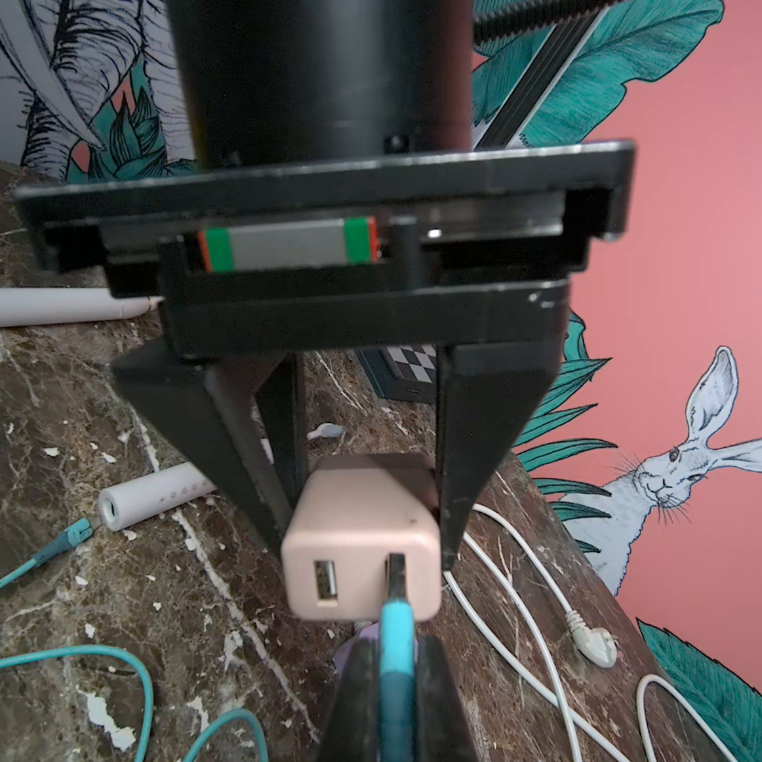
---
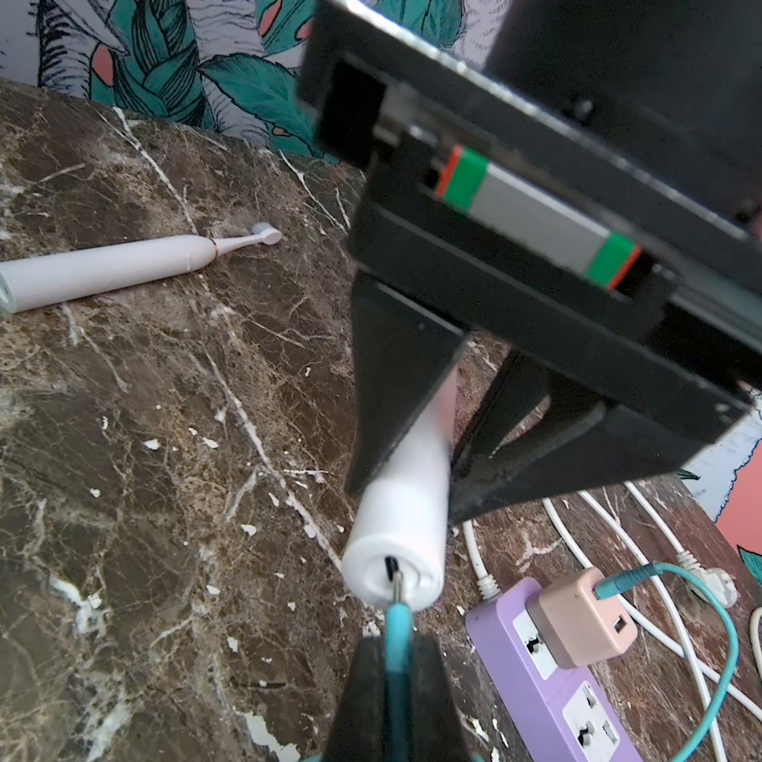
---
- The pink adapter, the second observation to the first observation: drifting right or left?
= left
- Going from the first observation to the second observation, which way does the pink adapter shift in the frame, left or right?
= right
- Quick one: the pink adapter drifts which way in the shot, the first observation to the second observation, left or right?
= right
